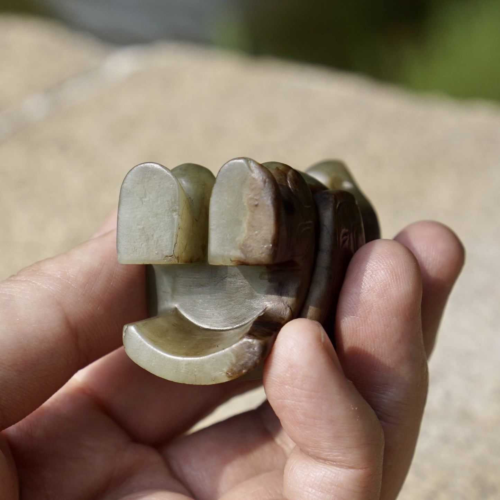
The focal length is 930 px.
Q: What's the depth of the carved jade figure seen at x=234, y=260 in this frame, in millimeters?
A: Approximately 155mm.
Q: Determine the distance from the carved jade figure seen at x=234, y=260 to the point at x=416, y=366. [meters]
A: It comes to 0.040m.
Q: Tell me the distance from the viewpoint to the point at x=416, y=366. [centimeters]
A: It's 16.8cm away.
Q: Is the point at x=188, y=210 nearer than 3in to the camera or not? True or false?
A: False
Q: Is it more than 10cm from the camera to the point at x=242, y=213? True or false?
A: True
